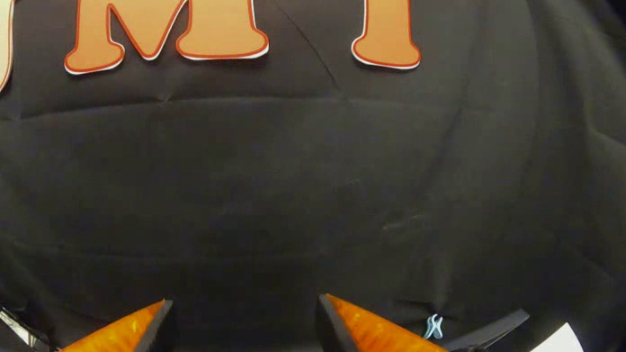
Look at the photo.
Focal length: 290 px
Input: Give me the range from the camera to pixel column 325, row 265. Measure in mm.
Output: 672 mm.
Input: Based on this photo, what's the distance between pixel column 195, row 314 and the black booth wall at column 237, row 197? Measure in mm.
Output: Just about 419 mm.
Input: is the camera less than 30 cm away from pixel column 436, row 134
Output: No.
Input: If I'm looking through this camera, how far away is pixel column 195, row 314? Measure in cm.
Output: 64.3 cm.
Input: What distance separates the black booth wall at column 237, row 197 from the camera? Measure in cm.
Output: The black booth wall at column 237, row 197 sits about 54.6 cm away.
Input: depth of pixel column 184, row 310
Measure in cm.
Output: Close to 62.8 cm.
